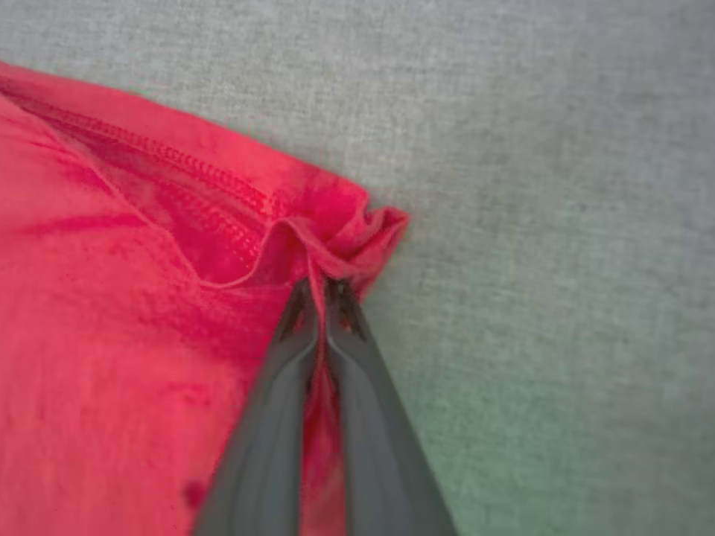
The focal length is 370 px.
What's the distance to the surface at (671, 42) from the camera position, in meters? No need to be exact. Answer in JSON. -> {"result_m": 0.11}
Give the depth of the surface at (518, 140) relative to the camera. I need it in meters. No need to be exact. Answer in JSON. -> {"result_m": 0.11}
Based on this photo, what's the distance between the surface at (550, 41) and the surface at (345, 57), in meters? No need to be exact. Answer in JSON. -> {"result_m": 0.06}
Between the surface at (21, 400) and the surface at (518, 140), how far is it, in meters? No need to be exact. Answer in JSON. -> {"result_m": 0.17}
